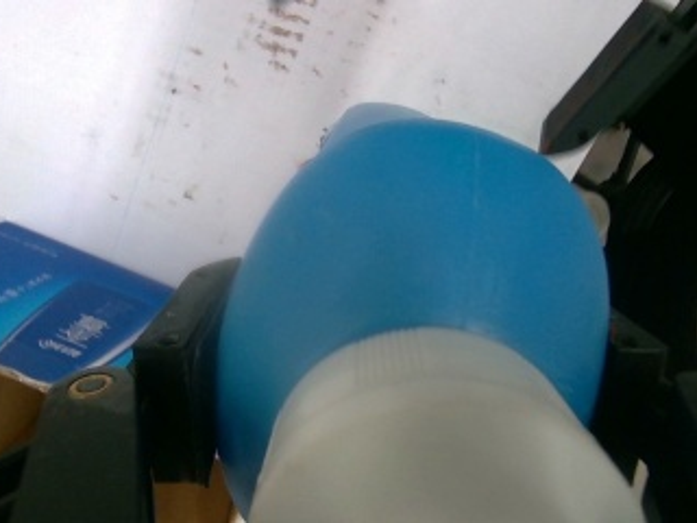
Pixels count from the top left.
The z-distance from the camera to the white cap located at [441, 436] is five centimetres.
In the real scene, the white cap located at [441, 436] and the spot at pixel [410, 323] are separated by two centimetres, point to point.
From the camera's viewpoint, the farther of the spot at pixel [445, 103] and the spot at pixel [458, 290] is the spot at pixel [445, 103].
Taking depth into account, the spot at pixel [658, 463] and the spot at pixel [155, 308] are thirty-two centimetres apart.
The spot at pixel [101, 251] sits thirty-seven centimetres from the camera.
